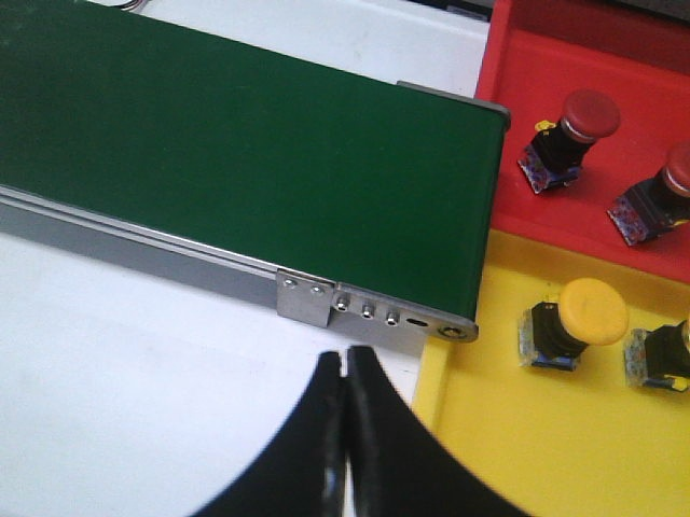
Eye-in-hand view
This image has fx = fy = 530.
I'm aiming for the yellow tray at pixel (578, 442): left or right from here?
Right
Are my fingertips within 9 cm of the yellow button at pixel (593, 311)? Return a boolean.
False
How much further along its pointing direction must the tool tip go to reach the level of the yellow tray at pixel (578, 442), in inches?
About 6.5 in
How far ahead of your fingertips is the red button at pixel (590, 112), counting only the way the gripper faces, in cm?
About 25.5 cm
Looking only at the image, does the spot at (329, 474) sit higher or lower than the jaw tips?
Lower
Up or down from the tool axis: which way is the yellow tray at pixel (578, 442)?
Down
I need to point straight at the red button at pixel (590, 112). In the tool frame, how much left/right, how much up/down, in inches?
6.1 in to the right, 1.2 in up
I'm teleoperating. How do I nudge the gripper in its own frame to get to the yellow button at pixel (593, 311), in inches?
5.1 in to the right, 2.4 in down, 6.2 in forward
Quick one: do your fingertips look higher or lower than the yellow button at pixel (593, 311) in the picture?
Lower
